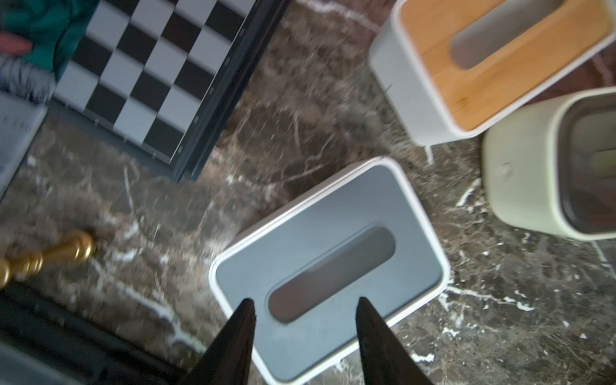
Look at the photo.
Relative to the camera, is the spot at pixel (363, 295) farther off than the spot at pixel (58, 288)? Answer yes or no.

No.

At what distance from the camera does the spot at pixel (358, 363) appear? Round it.

Roughly 25 centimetres.

Checking: how far is the spot at pixel (437, 178) from my camera right now? Round it.

Roughly 24 centimetres.

How far off is the spot at pixel (164, 207) from whoever took this picture? Round it.

Roughly 23 centimetres.

camera to the spot at pixel (65, 17) distance pls
Round it.

Roughly 22 centimetres.

If you stretched a string from the spot at pixel (65, 17) straight to the spot at pixel (363, 295), how long would it be? Round it.

Roughly 39 centimetres.

Give me the range from the camera to the spot at pixel (72, 161). Round it.

Roughly 22 centimetres.

